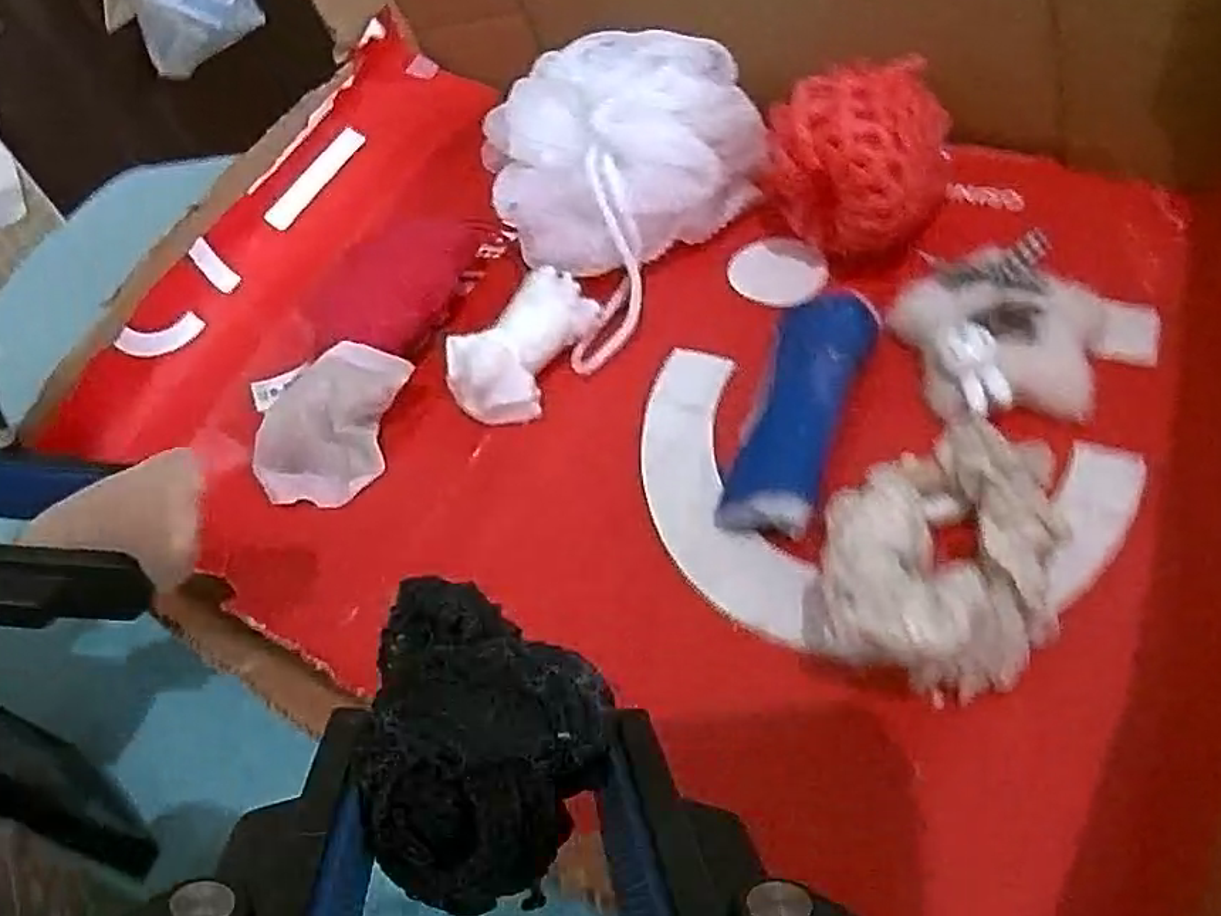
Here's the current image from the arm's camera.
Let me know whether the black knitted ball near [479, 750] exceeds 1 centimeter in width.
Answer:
Yes
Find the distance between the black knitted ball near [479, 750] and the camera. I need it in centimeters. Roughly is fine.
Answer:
9
